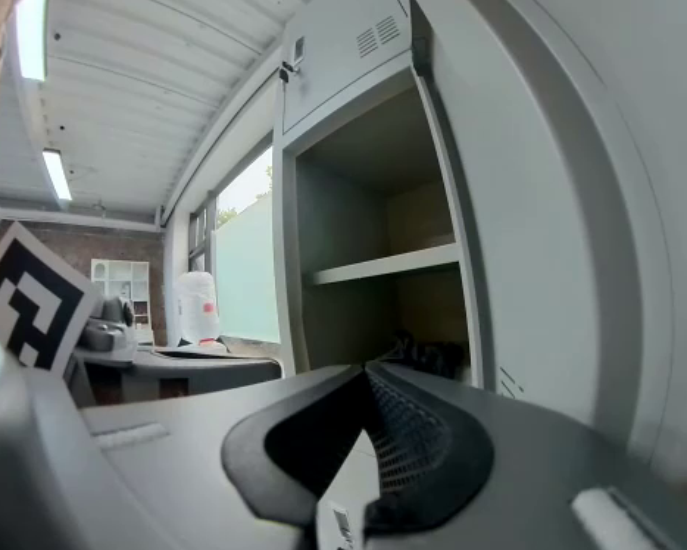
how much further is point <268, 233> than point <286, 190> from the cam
approximately 134 cm
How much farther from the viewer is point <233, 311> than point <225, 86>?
approximately 77 cm
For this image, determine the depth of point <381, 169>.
approximately 43 cm
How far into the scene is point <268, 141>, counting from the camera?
approximately 170 cm
